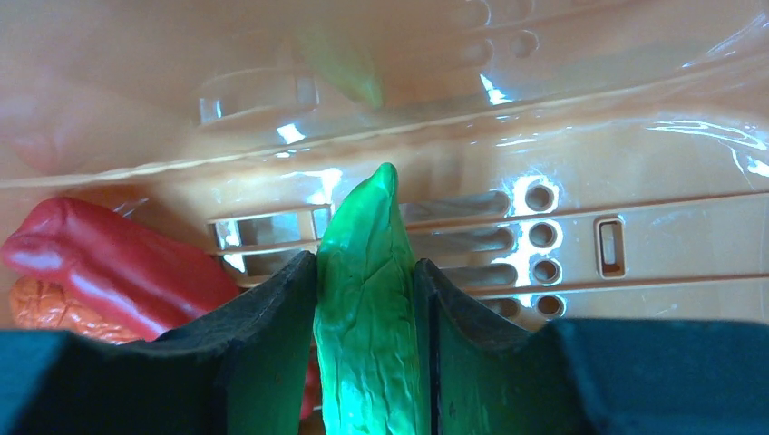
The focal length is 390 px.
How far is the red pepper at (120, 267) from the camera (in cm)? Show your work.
Physical size ≈ 3.8 cm
Opposite edges: (97, 312), (142, 227)
Apparent size = √((142 − 97)² + (312 − 227)²) = 96 px
Depth = focal length × physical size / apparent size = 390 × 3.8 / 96 = 15.4 cm
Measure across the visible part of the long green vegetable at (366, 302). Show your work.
Physical size ≈ 2.3 cm
Opposite edges: (316, 308), (412, 298)
Apparent size = √((412 − 316)² + (308 − 298)²) = 97 px
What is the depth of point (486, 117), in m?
0.163
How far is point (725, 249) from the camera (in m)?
0.148
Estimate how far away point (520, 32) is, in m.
0.159
